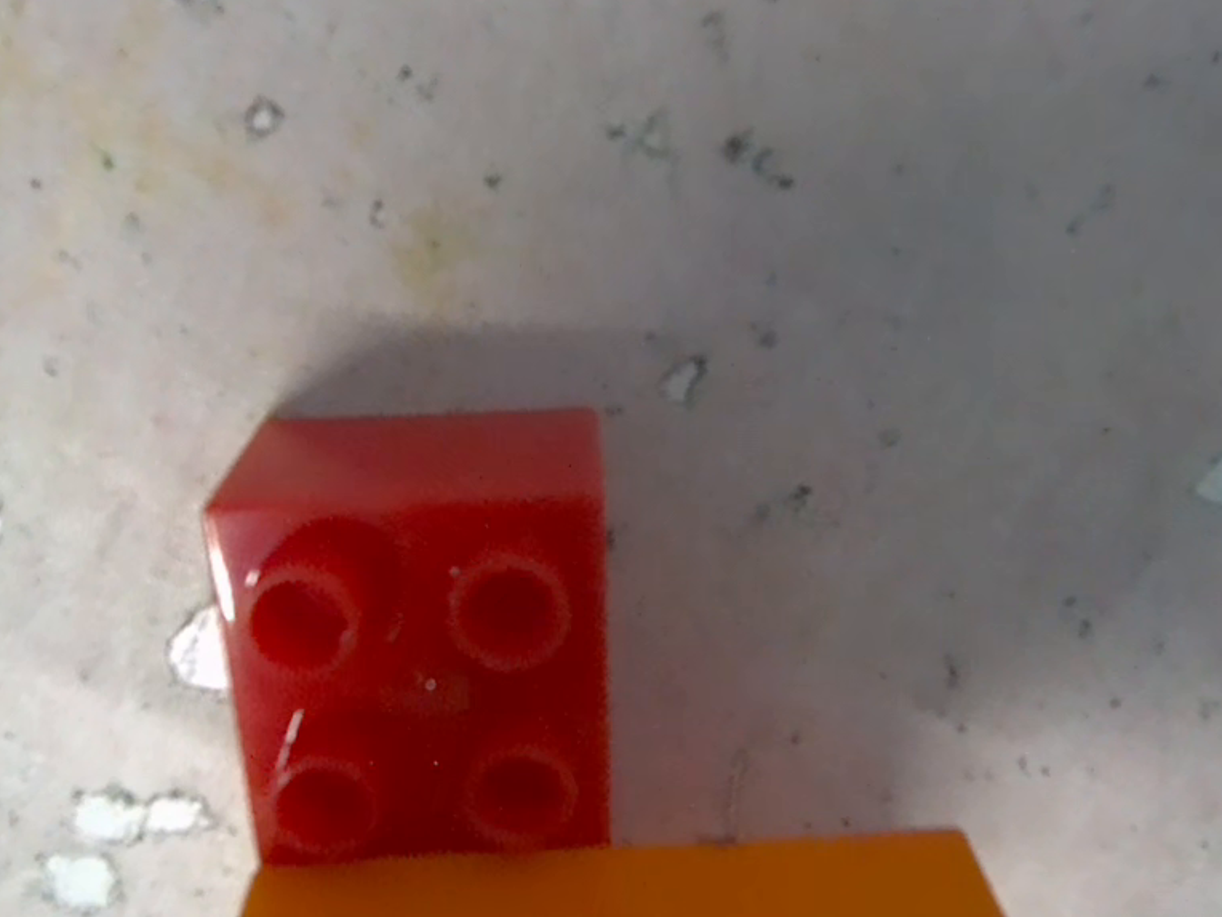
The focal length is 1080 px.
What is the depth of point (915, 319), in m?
0.103
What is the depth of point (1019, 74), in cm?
9.6
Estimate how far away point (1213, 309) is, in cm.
10.4
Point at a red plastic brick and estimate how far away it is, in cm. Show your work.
Pixel: (408, 538)
Edge pixels: (226, 644), (604, 631)
Size in the image = sqrt((604 - 226)^2 + (644 - 631)^2) = 378 px
Real size: about 2.9 cm
Depth = focal length * real size / size in the image = 1080 * 2.9 / 378 = 8.3 cm
